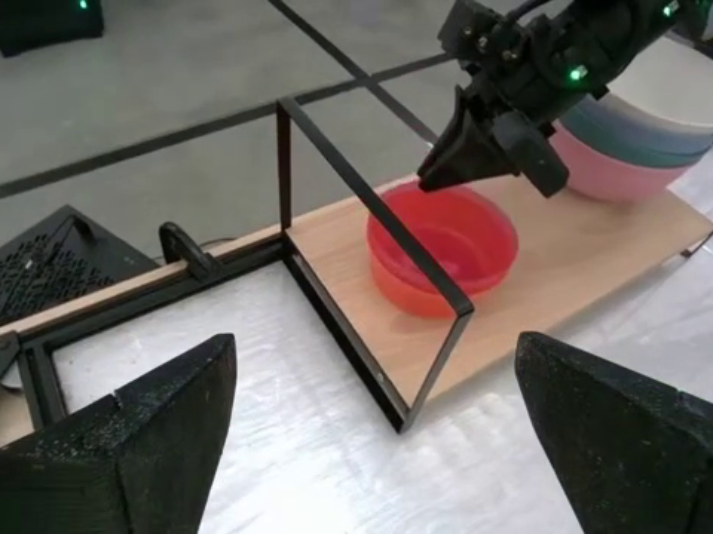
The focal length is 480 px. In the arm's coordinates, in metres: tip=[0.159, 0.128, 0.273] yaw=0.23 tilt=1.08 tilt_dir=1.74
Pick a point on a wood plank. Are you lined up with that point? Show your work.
Wood plank: at (599, 282)
Going straight down, the gripper lands: below the picture
Error right in the picture ≈ 0.258 m
Error up in the picture ≈ 0.224 m
Picture right, in the arm's axes = (cos(yaw), sin(yaw)) = (cos(0.23), sin(0.23)) = (0.974, 0.228)
Picture up, in the arm's axes = (-sin(yaw), cos(yaw)) = (-0.228, 0.974)
Move = error right × picture right + error up × picture up = 0.258 × (0.974, 0.228) + 0.224 × (-0.228, 0.974) = (0.200, 0.277) m
Goal = tip + move = (0.159, 0.128) + (0.200, 0.277) = (0.359, 0.405) m
Length of the move = √(0.200² + 0.277²) = 0.342 m
Lined up (within 0.02 m)? 0.342 ≥ 0.02, so no
